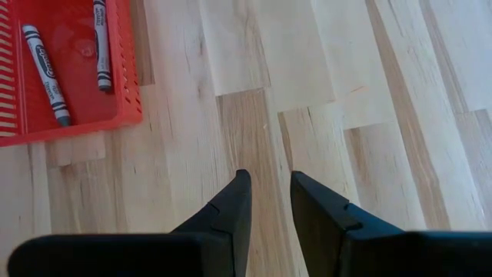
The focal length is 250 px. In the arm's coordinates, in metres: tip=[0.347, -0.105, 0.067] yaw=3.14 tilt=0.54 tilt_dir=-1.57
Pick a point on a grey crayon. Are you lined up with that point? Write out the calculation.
Grey crayon: pixel (31, 34)
Where the gripper would land: (265, 182)
Error right in the image ≈ -0.177 m
Error up in the image ≈ 0.110 m
Image right, in the arm's axes = (cos(yaw), sin(yaw)) = (cos(3.14), sin(3.14)) = (-1.000, 0.002)
Image up, in the arm's axes = (-sin(yaw), cos(yaw)) = (-0.002, -1.000)
Move = error right × image right + error up × image up = -0.177 × (-1.000, 0.002) + 0.110 × (-0.002, -1.000) = (0.177, -0.110) m
Target = tip + move = (0.347, -0.105) + (0.177, -0.110) = (0.524, -0.215) m
Distance to move = √(0.177² + (-0.110)²) = 0.208 m
Lined up (within 0.02 m)? 0.208 ≥ 0.02, so no
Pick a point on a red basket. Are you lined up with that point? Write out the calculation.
Red basket: pixel (103, 111)
Where the gripper would land: (265, 182)
Error right in the image ≈ -0.123 m
Error up in the image ≈ 0.053 m
Image right, in the arm's axes = (cos(yaw), sin(yaw)) = (cos(3.14), sin(3.14)) = (-1.000, 0.002)
Image up, in the arm's axes = (-sin(yaw), cos(yaw)) = (-0.002, -1.000)
Move = error right × image right + error up × image up = -0.123 × (-1.000, 0.002) + 0.053 × (-0.002, -1.000) = (0.123, -0.053) m
Target = tip + move = (0.347, -0.105) + (0.123, -0.053) = (0.470, -0.158) m
Distance to move = √(0.123² + (-0.053)²) = 0.134 m
Lined up (within 0.02 m)? 0.134 ≥ 0.02, so no
